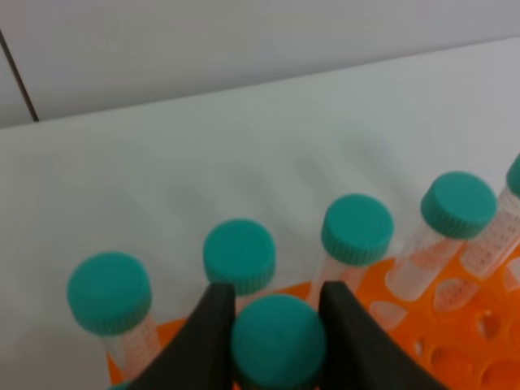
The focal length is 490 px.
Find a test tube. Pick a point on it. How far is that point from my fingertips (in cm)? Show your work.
Where the fingertips would meet: at (277, 316), depth ~ 12.4 cm
Test tube: at (278, 344), depth ~ 10.3 cm
Ahead = object depth - fingertip depth = 10.3 - 12.4 = -2.1 cm
Right of the fingertips ~ 0.0 cm
Down from the fingertips ~ 0.0 cm
Distance = sqrt(ahead**2 + right**2 + down**2) = sqrt((-2.1)**2 + 0.0**2 + 0.0**2) = 2.1 cm
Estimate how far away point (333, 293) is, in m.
0.11
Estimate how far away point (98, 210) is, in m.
0.28
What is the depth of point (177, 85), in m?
0.36
